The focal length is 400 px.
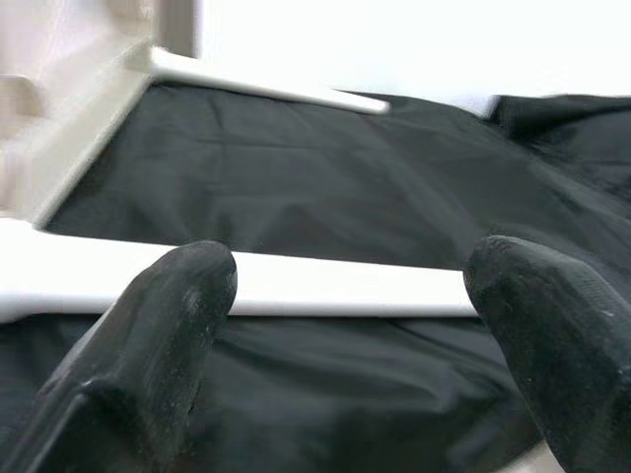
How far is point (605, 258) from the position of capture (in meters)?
0.35

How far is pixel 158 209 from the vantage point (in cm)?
27.3

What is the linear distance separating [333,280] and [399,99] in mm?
586

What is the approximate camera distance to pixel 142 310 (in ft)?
0.21

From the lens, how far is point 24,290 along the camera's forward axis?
15.7cm

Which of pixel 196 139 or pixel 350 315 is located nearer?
pixel 350 315

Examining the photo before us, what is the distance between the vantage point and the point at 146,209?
269mm

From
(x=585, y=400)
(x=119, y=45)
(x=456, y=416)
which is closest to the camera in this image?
(x=585, y=400)

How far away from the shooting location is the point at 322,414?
167mm

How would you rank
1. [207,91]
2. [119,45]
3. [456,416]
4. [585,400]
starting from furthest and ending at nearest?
[207,91] > [119,45] > [456,416] > [585,400]

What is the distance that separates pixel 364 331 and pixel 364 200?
0.18 meters

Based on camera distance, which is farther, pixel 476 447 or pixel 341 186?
pixel 341 186

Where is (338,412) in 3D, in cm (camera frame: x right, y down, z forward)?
(0.8, 7.6, 17.0)

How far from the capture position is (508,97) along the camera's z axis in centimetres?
76.5

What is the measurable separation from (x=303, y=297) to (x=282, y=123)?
1.178 feet

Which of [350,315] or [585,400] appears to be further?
[350,315]

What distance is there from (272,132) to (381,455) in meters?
0.38

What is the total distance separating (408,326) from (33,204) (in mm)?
207

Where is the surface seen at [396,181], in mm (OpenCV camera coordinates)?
(79, -54, 417)

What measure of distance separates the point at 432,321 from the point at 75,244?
0.602 ft

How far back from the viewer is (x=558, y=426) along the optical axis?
0.07 meters

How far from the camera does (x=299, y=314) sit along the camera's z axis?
20.1 cm

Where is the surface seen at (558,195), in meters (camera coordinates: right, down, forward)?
(0.271, -0.044, 0.455)
